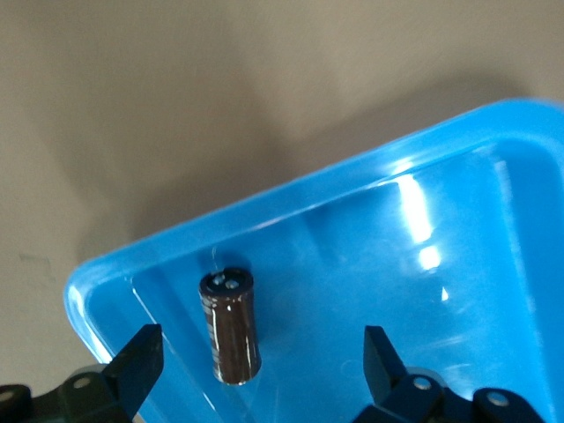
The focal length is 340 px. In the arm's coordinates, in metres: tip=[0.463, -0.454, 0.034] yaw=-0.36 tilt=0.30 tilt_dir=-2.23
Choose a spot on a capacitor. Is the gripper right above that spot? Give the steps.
Capacitor: pixel (231, 327)
Spot straight below the gripper: (273, 295)
Error right in the image ≈ -0.020 m
Error up in the image ≈ -0.004 m
Image right, in the arm's axes = (cos(yaw), sin(yaw)) = (cos(-0.36), sin(-0.36)) = (0.936, -0.352)
Image up, in the arm's axes = (-sin(yaw), cos(yaw)) = (0.352, 0.936)
Move = error right × image right + error up × image up = -0.020 × (0.936, -0.352) + (-0.004) × (0.352, 0.936) = (-0.020, 0.003) m
Goal = tip + move = (0.463, -0.454) + (-0.020, 0.003) = (0.443, -0.451) m
Length of the move = √((-0.020)² + 0.003²) = 0.02022 m
Lined up (within 0.02 m)? 0.02022 ≥ 0.02, so no
